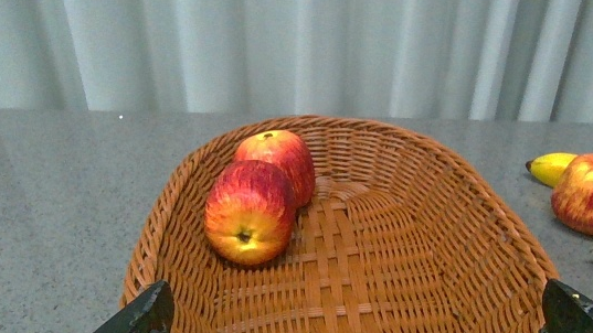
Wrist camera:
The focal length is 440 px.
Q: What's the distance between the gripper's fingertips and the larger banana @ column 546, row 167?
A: 43.8 centimetres
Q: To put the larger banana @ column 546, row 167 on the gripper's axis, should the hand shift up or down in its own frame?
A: down
